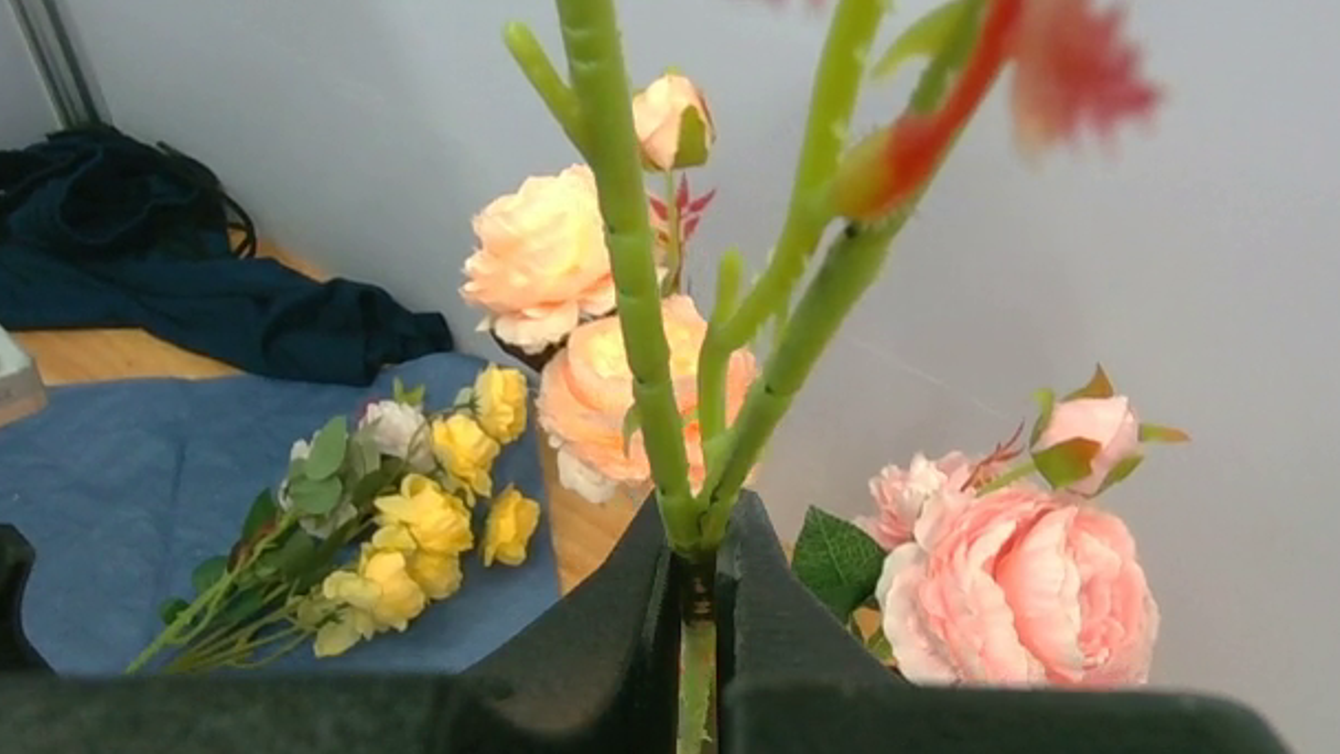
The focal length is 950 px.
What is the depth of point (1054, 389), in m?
0.551
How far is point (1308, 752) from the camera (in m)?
0.635
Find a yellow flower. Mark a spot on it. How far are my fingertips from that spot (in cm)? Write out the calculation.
Where the fingertips would meet: at (709, 511), depth ≈ 14.9 cm
Yellow flower: at (512, 523), depth ≈ 69.4 cm
Forward = object depth − fingertip depth = 69.4 − 14.9 = 54.5 cm
Right of the fingertips ≈ -16.6 cm
Down from the fingertips ≈ 8.1 cm
Straight-line distance = √(forward² + right² + down²) = √(54.5² + (-16.6)² + 8.1²) = 57.5 cm
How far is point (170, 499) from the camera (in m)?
0.702
